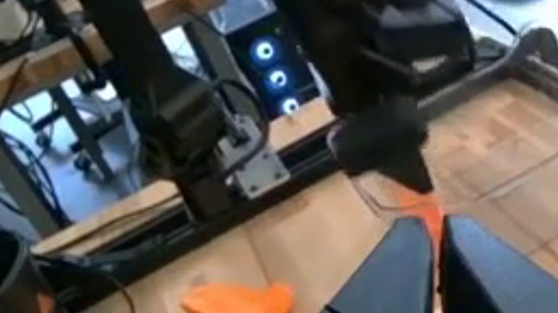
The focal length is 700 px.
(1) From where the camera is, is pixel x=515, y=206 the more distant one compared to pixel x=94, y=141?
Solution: Nope.
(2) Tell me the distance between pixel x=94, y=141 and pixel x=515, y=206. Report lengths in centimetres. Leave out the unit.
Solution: 270.2
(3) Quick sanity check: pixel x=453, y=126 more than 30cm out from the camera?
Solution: Yep.
